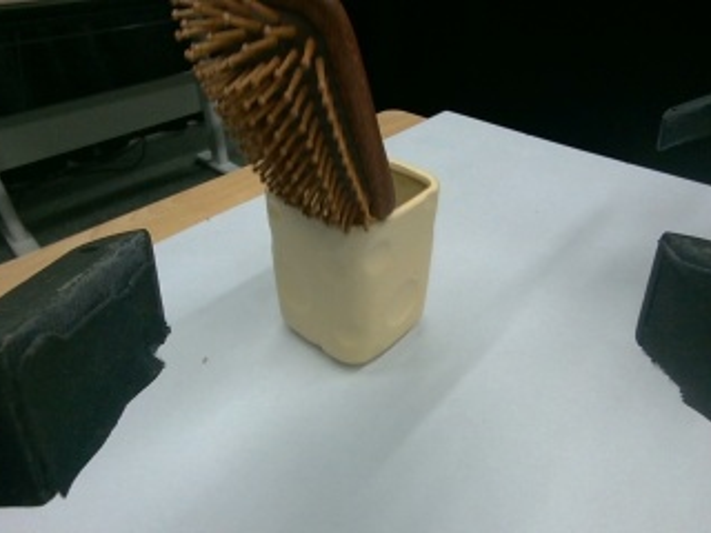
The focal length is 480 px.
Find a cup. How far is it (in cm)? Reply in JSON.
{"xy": [356, 276], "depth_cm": 26.3}
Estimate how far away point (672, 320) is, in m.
0.077
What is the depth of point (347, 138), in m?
0.205
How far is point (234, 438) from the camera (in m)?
0.273
